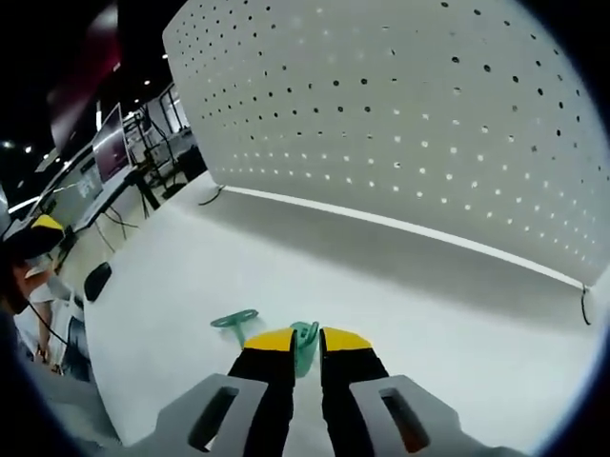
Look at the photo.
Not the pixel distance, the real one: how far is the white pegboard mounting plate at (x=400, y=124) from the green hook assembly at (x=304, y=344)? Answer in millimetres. 192 mm.
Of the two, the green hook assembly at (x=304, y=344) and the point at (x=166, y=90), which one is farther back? The point at (x=166, y=90).
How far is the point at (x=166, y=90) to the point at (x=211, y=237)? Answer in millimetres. 6546 mm.
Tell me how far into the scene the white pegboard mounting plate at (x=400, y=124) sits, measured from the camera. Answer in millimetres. 135 mm.
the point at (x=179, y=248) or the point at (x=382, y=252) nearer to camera The point at (x=382, y=252).
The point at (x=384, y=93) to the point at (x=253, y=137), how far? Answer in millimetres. 173 mm.
